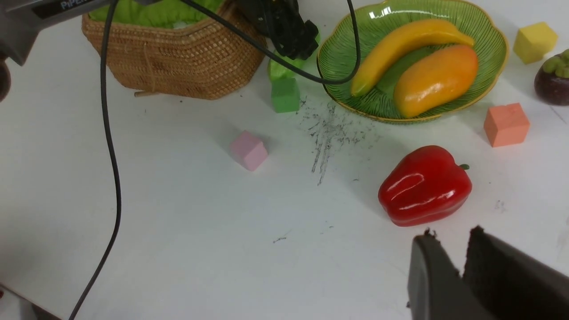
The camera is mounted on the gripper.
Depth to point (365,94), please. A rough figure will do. 23 in
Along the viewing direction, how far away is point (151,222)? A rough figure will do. 21 in
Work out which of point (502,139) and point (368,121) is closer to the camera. point (502,139)
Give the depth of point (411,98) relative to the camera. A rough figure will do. 20 in
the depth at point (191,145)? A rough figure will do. 24 in
